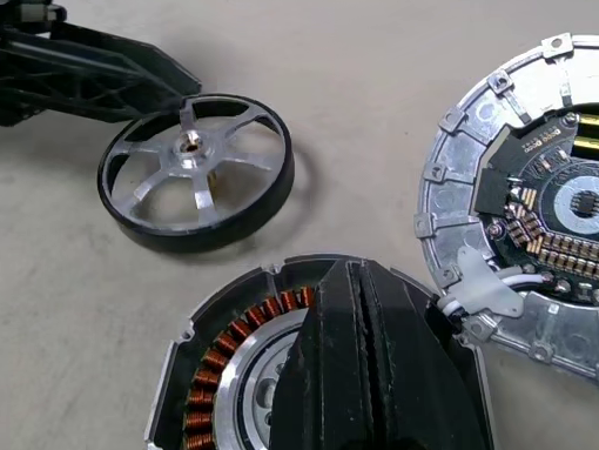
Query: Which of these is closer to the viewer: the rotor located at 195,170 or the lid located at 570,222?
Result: the lid
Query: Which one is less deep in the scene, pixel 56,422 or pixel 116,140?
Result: pixel 56,422
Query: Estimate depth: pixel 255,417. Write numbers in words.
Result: five inches
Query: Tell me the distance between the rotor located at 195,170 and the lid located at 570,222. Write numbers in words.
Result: five inches
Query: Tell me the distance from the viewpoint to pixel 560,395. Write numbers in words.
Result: five inches
